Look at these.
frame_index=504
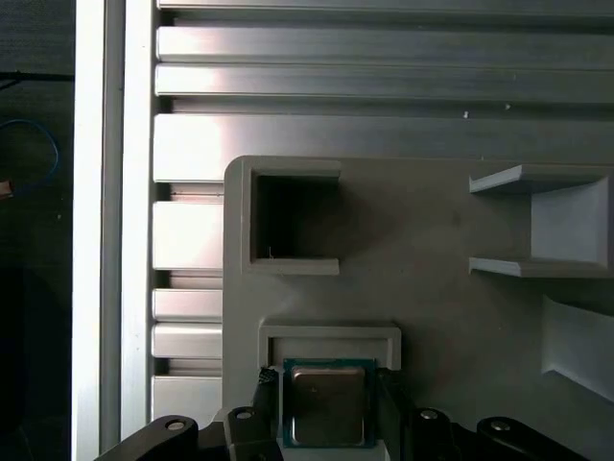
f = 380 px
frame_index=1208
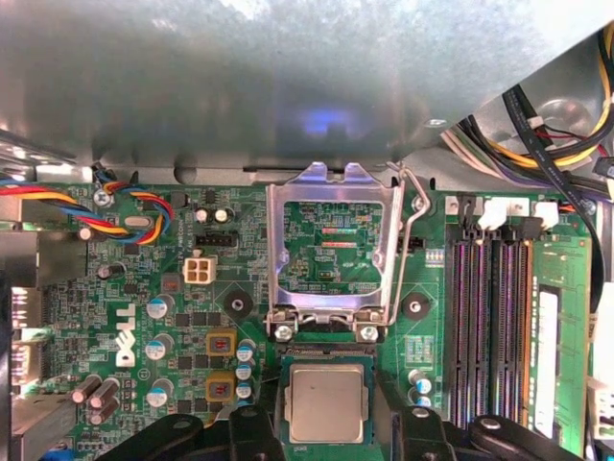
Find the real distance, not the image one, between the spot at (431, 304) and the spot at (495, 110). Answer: 9.2 cm
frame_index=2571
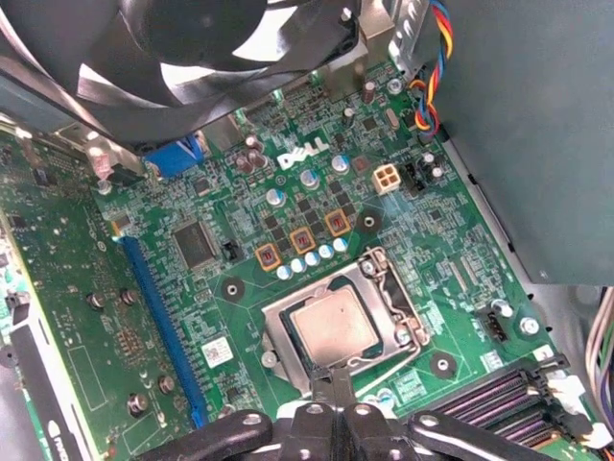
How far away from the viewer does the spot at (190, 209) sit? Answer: 19.5 cm
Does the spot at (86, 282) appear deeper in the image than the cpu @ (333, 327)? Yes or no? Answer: no
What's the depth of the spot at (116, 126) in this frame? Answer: 12.4 cm
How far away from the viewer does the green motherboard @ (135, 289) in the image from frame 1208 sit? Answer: 15.6 cm
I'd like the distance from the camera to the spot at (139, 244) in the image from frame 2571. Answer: 19.5 cm
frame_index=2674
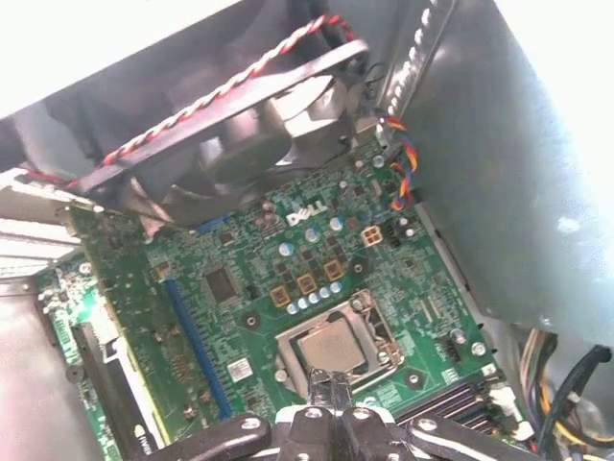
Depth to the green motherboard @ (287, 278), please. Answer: 24.3 cm
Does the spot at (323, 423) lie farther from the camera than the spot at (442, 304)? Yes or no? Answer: no
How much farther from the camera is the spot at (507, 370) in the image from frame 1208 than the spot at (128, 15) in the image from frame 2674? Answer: 6.5 cm
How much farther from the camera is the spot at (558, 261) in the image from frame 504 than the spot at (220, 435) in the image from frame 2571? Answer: 4.8 cm
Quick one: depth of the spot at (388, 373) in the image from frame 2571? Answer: 17.8 cm
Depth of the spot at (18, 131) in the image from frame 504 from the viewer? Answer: 102.6 cm
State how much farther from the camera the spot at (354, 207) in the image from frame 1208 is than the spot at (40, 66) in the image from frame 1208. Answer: 9.7 cm
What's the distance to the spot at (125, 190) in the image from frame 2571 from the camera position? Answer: 19.9 cm
